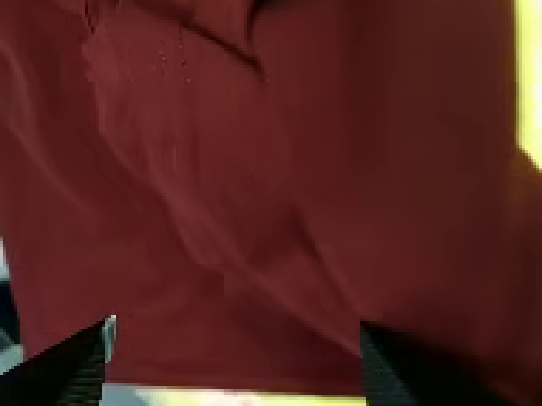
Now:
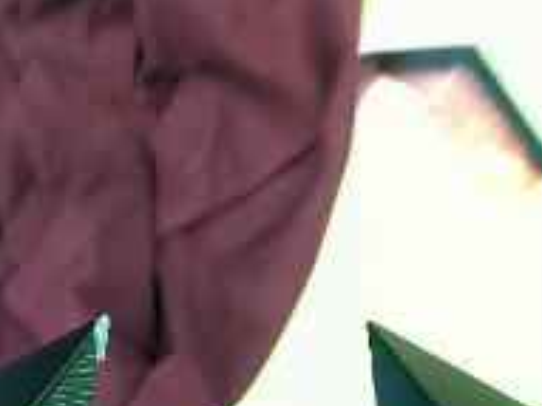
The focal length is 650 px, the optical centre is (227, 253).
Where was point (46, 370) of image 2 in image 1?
on the gripper
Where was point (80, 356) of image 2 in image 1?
on the gripper
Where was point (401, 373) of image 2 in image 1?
on the gripper
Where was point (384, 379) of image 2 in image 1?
on the gripper
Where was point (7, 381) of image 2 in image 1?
on the gripper
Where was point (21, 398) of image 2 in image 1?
on the gripper
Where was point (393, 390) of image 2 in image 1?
on the gripper
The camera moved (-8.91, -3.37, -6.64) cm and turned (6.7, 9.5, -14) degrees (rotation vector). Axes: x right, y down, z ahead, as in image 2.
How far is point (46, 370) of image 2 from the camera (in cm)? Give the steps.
Match in image 1: it moves with the camera, so can't triangulate
Estimated depth ≈ 15.9 cm
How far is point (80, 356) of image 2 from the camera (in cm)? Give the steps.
Match in image 1: it moves with the camera, so can't triangulate
Estimated depth ≈ 17.5 cm
